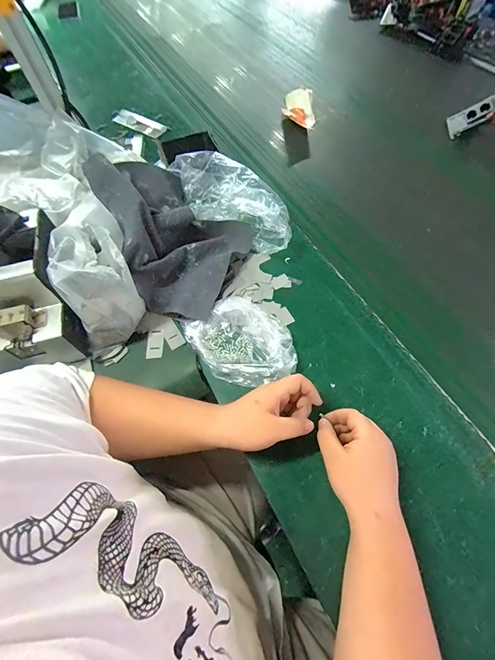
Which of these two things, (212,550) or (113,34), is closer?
(212,550)

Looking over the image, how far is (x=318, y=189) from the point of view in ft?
2.36

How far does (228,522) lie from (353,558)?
0.714ft

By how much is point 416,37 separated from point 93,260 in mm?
1250

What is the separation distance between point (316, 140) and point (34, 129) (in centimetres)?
60.9

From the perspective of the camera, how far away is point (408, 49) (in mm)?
1000

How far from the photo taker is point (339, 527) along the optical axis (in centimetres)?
37.7

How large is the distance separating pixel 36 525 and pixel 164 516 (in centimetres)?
13.5

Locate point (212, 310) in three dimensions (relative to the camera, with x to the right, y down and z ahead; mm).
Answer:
(-56, -32, 509)

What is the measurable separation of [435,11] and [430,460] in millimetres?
1380

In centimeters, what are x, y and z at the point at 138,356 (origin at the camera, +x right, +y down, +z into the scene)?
(-17.0, 4.0, 50.0)

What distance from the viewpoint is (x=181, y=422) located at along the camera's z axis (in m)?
0.38

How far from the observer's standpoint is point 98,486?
9.79 inches

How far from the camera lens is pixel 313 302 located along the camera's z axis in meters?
0.54

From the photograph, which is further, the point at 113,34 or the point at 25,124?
the point at 113,34

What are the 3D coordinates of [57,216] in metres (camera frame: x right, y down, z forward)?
(-0.284, -0.170, 0.479)

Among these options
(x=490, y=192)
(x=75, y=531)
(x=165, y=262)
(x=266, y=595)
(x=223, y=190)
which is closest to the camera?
(x=75, y=531)

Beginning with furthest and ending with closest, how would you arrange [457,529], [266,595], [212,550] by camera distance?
1. [266,595]
2. [457,529]
3. [212,550]

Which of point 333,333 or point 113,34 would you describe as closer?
point 333,333

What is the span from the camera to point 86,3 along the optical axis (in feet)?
3.97

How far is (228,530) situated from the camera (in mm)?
467

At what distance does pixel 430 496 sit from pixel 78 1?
1.89 m

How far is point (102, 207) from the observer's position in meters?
0.46
